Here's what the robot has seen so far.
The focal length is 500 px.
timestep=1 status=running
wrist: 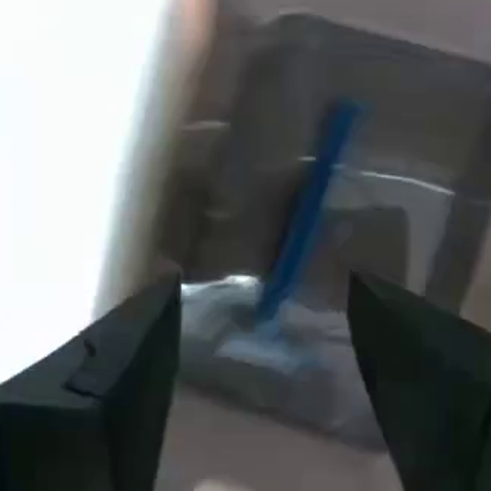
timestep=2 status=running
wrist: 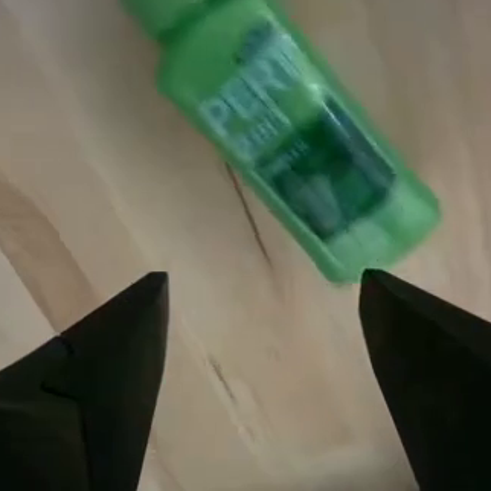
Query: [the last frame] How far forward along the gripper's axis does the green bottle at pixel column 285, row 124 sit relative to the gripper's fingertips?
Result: 21 mm.
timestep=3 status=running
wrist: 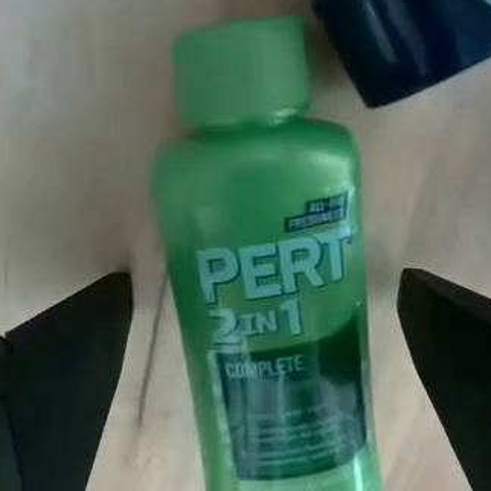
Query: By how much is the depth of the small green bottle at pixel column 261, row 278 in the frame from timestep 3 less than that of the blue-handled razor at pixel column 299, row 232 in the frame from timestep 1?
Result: 140 mm.
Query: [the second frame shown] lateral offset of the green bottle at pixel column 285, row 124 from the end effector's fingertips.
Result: 3 mm to the right.
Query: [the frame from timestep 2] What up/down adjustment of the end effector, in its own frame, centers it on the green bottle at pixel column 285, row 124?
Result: 34 mm up.
